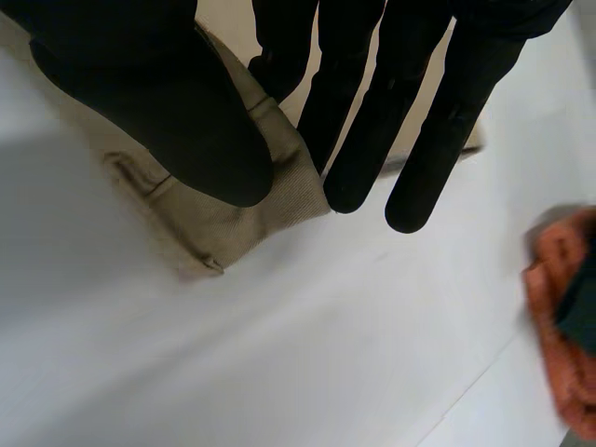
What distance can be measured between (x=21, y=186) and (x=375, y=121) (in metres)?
0.149

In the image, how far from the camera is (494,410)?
31.3 centimetres

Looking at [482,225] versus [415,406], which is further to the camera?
[482,225]

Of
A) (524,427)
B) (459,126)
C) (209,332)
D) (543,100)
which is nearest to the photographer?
(459,126)

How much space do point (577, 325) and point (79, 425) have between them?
0.372m

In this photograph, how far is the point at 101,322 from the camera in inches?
6.47

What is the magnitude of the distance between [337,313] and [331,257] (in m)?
0.036

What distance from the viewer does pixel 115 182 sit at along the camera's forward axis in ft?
0.579

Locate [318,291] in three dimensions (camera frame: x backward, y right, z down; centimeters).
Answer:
(-23.2, 1.5, 4.5)

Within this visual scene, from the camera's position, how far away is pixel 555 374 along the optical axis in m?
0.354

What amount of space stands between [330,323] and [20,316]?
161 mm

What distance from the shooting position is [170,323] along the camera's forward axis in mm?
180

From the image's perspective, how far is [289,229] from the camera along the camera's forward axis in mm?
226

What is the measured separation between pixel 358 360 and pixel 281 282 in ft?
0.254

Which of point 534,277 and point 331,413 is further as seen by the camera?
point 534,277

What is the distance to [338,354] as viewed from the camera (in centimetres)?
23.2

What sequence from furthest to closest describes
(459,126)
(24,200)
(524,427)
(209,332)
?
(524,427) > (209,332) > (24,200) > (459,126)

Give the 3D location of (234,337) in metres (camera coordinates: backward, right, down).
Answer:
(-0.197, -0.032, 0.063)

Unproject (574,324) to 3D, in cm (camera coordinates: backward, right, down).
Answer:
(-31.6, 24.3, 9.1)

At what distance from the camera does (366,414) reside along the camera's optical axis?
0.237 m

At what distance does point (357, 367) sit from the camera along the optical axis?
239 mm

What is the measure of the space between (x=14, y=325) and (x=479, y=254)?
1.111ft

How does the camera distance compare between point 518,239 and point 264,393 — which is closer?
point 264,393
